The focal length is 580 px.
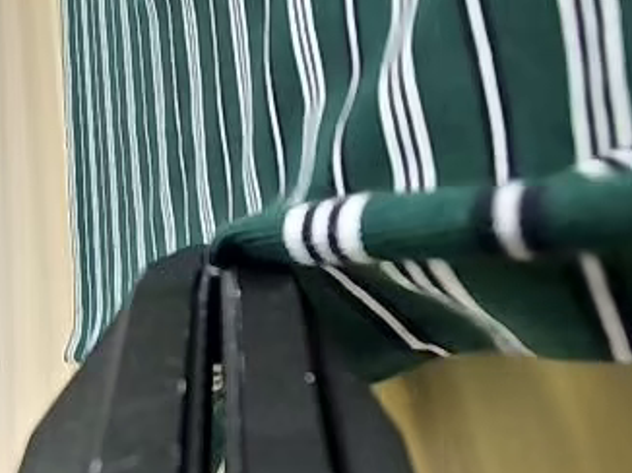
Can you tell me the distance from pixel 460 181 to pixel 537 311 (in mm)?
31

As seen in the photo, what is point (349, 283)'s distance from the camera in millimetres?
90

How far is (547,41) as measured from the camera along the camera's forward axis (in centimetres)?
10.1

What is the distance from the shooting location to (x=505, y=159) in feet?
0.34

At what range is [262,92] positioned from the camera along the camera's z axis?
179 millimetres

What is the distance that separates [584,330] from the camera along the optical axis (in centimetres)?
8.7

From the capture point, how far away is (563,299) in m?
0.08

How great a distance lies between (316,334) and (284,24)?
0.12 metres

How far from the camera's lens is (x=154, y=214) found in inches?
9.80

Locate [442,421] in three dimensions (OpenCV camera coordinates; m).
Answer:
(0.026, 0.039, 0.136)

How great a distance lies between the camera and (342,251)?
0.274 feet

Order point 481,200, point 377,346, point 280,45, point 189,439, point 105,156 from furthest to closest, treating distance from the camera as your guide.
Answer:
1. point 105,156
2. point 280,45
3. point 377,346
4. point 481,200
5. point 189,439

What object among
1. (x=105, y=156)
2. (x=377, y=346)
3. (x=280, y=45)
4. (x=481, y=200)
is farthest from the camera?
(x=105, y=156)

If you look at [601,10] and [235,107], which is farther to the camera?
[235,107]

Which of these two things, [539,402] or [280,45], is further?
[280,45]

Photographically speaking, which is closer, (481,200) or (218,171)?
(481,200)

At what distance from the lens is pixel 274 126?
17.4 cm

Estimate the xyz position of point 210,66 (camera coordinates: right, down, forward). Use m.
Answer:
(-0.038, -0.062, 0.207)

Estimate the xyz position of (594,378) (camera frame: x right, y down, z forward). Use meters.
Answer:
(0.047, 0.024, 0.116)

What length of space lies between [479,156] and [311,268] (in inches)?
1.57

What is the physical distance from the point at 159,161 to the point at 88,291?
0.11 m

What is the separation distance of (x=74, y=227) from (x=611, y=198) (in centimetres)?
31.7
